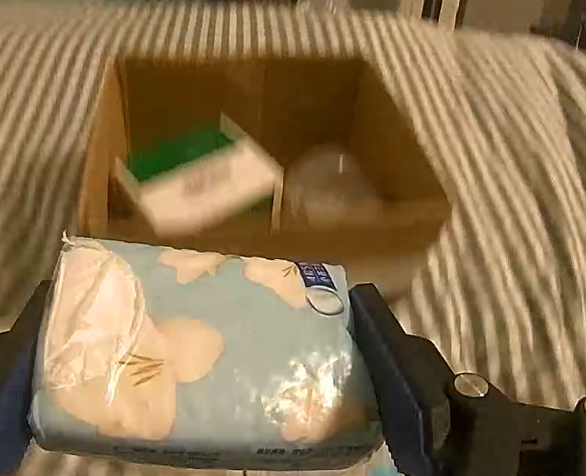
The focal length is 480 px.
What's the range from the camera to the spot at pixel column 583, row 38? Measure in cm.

116.6 cm.

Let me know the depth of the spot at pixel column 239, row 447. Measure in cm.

Somewhere near 8.1 cm.

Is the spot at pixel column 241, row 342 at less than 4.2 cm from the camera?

Nope.

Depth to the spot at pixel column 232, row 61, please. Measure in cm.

I'd say 36.1 cm.

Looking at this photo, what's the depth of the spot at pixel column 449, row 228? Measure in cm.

Around 40.2 cm.

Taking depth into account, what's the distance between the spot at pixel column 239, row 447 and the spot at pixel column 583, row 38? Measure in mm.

Approximately 1532 mm.

